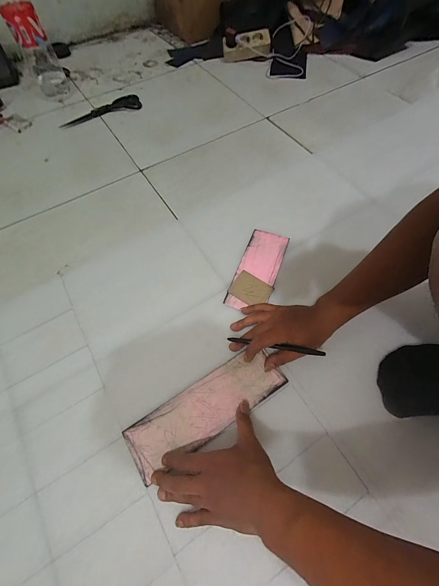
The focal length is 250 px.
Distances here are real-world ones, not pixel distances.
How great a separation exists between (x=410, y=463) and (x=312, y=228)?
43.0cm

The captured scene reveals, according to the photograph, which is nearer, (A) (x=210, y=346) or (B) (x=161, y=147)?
(A) (x=210, y=346)

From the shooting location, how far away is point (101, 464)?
35.7cm

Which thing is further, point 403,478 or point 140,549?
point 403,478

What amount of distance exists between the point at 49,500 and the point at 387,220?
75.6 cm

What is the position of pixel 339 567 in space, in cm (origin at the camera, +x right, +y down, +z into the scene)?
(9.2, 21.0, 19.4)

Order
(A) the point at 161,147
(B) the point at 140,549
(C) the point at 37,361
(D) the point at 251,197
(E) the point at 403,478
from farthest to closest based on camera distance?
(A) the point at 161,147 > (D) the point at 251,197 > (C) the point at 37,361 > (E) the point at 403,478 > (B) the point at 140,549

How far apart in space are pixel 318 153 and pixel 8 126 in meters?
0.852

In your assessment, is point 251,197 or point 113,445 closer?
point 113,445

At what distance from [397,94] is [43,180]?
103.2 centimetres

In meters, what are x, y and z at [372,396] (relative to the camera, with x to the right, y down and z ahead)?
(0.236, 0.160, 0.392)

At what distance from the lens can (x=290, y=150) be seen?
0.658 metres

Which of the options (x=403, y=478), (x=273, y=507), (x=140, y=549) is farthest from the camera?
(x=403, y=478)

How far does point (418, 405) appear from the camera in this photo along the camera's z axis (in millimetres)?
376

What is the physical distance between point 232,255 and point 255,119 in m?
0.467

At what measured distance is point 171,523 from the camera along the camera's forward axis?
0.328 meters

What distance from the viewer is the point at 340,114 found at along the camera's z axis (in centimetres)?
73.0

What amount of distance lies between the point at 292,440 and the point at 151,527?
21.7 centimetres

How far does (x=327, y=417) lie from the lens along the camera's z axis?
14.98 inches

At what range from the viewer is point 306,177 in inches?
24.63

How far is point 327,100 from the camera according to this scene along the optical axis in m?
0.764

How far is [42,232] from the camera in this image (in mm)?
551

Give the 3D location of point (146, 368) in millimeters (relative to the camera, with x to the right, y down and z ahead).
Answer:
(-122, 125, 422)
